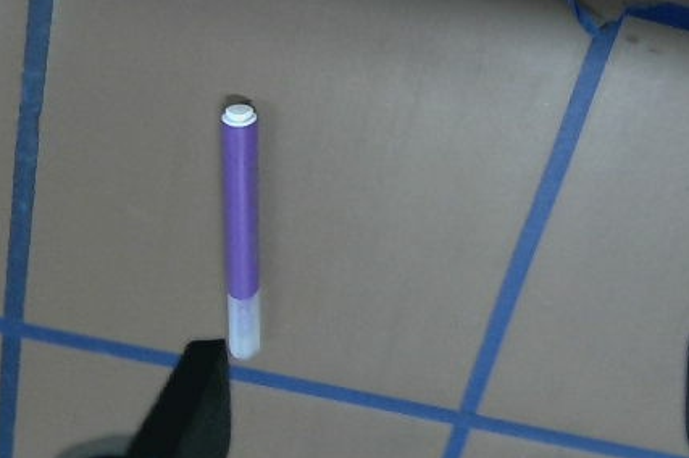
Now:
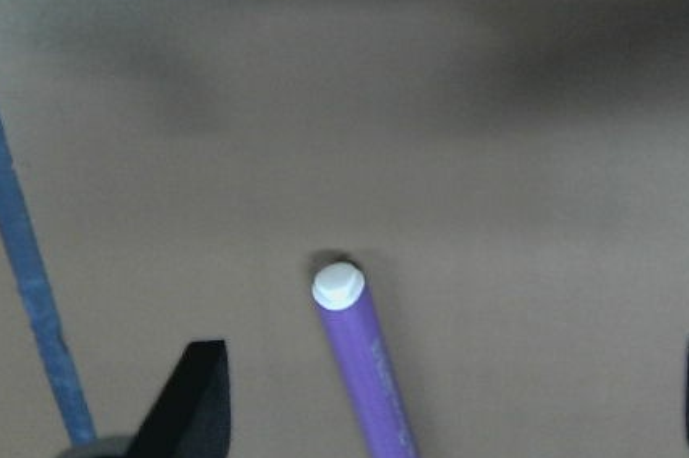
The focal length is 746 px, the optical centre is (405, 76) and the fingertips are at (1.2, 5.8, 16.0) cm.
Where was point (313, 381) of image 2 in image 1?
[201, 192]
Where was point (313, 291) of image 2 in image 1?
[222, 115]
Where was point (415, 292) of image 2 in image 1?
[286, 138]
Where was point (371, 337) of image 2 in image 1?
[251, 158]
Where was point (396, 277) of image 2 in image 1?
[276, 126]
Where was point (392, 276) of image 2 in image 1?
[274, 124]
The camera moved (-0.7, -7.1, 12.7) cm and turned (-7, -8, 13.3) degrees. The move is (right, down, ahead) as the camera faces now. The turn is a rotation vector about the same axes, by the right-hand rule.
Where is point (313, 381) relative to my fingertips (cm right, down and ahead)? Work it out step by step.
Match in image 1: (201, 192)
Lens distortion: small
With the camera's turn undone = (201, 192) rotated by (7, 8, -13.3) degrees = (331, 129)
Parallax in y = 129 - 381 = -252 px
Pixels from centre = 129 - 76 = 53 px
Depth = (focal length * move down - pixels from centre * move ahead) / parallax = (746 * (-7.1) - 53 * 12.7) / (-252) = (-5296.6 - 673.1) / (-252) = -5969.7 / (-252) = 23.7 cm
Right of the camera = (x - centre x) * depth / focal length = (313 - 405) * 23.7 / 746 = -2.9 cm
Down from the camera = (y - centre y) * depth / focal length = (381 - 76) * 23.7 / 746 = 9.7 cm
Offset = (right, down, depth) - fingertips = (-2.9, 9.7, 23.7) - (1.2, 5.8, 16.0) = (-4.1, 3.9, 7.7) cm
If I closed now, would that point be between the fingertips? no
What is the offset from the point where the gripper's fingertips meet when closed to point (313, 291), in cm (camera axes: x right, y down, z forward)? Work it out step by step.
Match in image 1: (222, 115)
Lens distortion: small
With the camera's turn undone = (222, 115) rotated by (7, 8, -13.3) degrees = (332, 53)
Parallax in y = 53 - 291 = -238 px
Pixels from centre = 53 - 76 = -23 px
Depth = (focal length * move down - pixels from centre * move ahead) / parallax = (746 * (-7.1) - (-23) * 12.7) / (-238) = (-5296.6 - (-292.1)) / (-238) = -5004.5 / (-238) = 21.0 cm
Right of the camera = (x - centre x) * depth / focal length = (313 - 405) * 21.0 / 746 = -2.6 cm
Down from the camera = (y - centre y) * depth / focal length = (291 - 76) * 21.0 / 746 = 6.1 cm
Offset = (right, down, depth) - fingertips = (-2.6, 6.1, 21.0) - (1.2, 5.8, 16.0) = (-3.8, 0.3, 5.0) cm
If I closed now, would that point be between the fingertips? no
